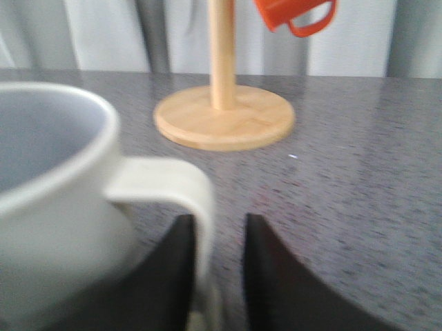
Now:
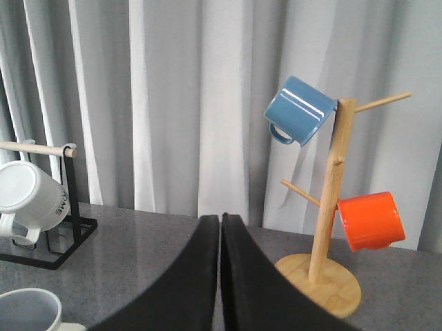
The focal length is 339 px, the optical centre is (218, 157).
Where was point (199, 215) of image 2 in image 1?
[80, 67]
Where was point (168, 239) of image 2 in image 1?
hidden
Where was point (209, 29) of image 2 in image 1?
out of view
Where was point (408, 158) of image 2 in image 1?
out of view
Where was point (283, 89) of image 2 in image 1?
out of view
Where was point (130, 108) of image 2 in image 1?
out of view
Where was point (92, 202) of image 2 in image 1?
out of view
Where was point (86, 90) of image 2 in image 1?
out of view
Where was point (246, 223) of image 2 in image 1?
[146, 69]
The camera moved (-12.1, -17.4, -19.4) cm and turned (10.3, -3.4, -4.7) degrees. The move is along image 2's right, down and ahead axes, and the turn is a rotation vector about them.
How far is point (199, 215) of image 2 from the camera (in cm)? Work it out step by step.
Match in image 1: (80, 67)
Lens distortion: small
With the camera's turn undone = (80, 67) rotated by (-10.3, 3.4, 4.7) degrees = (112, 122)
Disparity in y = 122 - 215 = -93 px
Pixels from centre = 122 - 157 = -35 px
Depth = (focal length * move down - pixels from centre * move ahead) / disparity = (339 * (-17.4) - (-35) * (-19.4)) / (-93) = (-5898.6 - 679) / (-93) = -6577.6 / (-93) = 70.7 cm
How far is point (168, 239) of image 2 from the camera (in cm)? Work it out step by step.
Match in image 1: hidden, so can't triangulate
Depth ~ 62.3 cm
